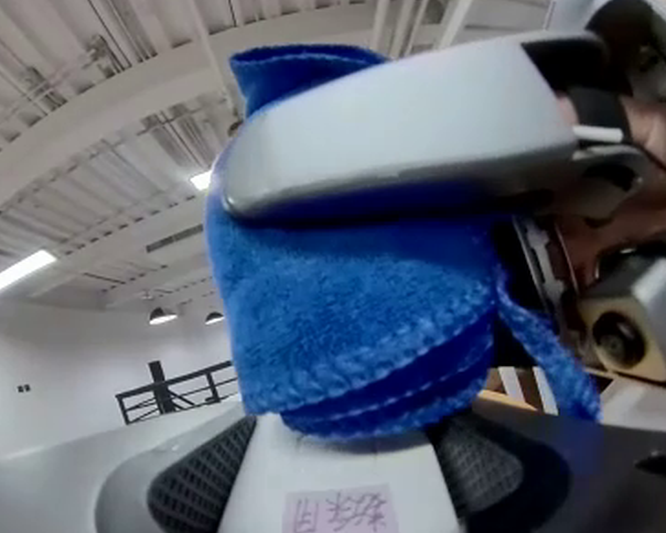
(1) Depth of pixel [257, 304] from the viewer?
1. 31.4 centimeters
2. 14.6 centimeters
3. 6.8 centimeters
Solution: 3.
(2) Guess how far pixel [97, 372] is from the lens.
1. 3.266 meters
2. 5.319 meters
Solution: 1.
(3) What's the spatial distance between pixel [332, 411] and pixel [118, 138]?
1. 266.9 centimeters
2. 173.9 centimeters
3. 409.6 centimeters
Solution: 1.
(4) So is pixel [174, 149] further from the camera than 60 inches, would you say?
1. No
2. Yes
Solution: 2.
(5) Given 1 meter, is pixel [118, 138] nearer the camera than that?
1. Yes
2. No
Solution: 2.
